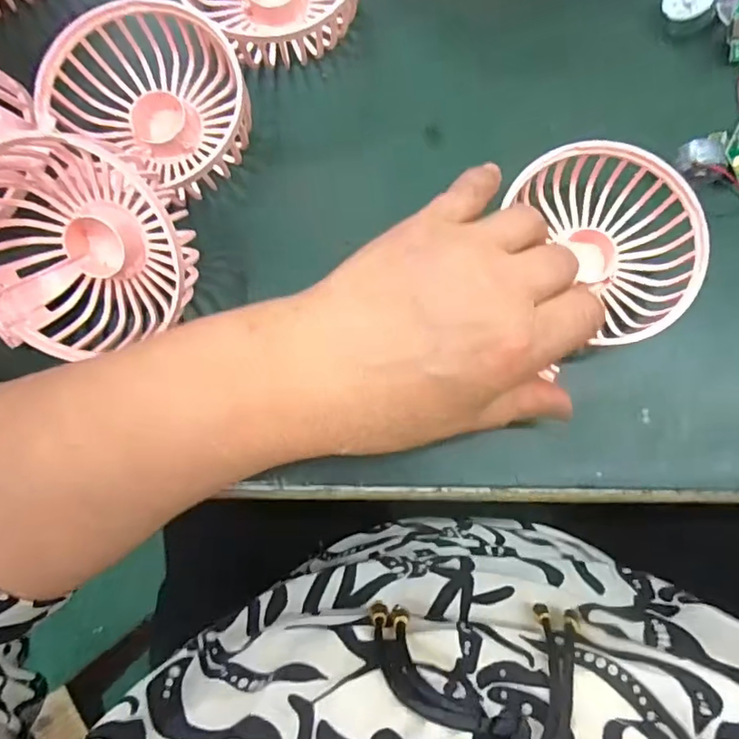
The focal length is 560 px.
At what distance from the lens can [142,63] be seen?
0.917 ft

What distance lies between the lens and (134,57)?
27.7 cm

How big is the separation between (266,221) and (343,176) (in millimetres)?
44

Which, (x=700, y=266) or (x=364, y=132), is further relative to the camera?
(x=364, y=132)

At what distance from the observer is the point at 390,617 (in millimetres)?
280

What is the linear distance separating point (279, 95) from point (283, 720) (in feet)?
0.928

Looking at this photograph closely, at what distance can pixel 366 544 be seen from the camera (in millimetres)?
447

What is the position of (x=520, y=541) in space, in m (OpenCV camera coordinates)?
(0.113, 0.128, 0.410)

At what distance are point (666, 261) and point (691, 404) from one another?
0.227 ft

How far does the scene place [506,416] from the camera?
220mm

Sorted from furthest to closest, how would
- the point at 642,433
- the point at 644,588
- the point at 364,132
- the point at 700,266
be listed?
the point at 644,588
the point at 364,132
the point at 642,433
the point at 700,266

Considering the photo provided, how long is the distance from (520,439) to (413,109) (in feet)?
0.569

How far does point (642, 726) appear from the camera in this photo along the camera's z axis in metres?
0.223

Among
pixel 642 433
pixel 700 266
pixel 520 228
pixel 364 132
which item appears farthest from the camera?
pixel 364 132

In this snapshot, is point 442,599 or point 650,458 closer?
point 650,458

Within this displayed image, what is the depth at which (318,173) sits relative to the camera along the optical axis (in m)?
0.279

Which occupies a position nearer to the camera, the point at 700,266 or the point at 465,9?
the point at 700,266

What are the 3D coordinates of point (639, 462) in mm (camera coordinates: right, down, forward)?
(126, 44, 254)

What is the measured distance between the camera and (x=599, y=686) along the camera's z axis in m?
0.241

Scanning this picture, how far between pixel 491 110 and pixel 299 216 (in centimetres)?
11.2

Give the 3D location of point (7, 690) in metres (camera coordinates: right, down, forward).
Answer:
(-0.151, 0.134, 0.245)

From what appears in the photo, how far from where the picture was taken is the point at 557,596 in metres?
0.318

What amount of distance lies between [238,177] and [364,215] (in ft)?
0.213
